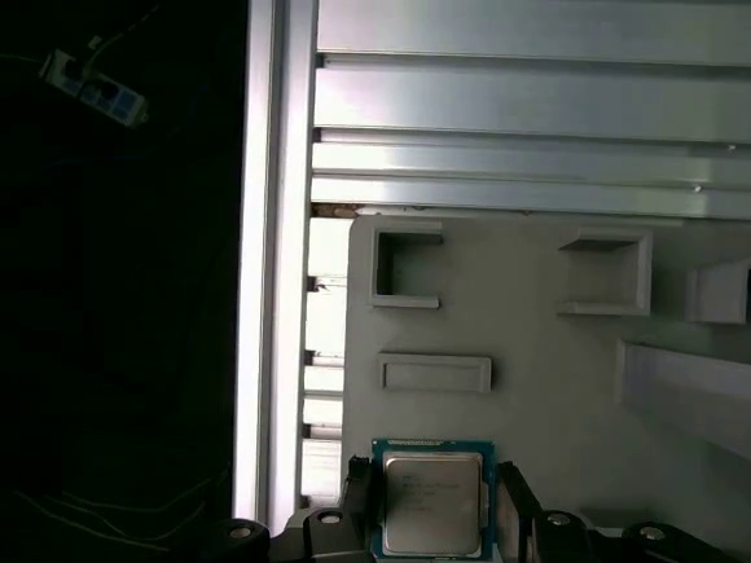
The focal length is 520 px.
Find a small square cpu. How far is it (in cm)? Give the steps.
Position in the image: (438, 482)
Opposite edges: (433, 441), (433, 557)
Size in the image = 557 - 441 = 116 px
Actual size ~ 3.5 cm
Distance from the camera = focal length * actual size / size in the image = 520 * 3.5 / 116 = 15.7 cm
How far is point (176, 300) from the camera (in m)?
1.129
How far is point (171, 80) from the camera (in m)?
1.112
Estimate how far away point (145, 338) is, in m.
1.134
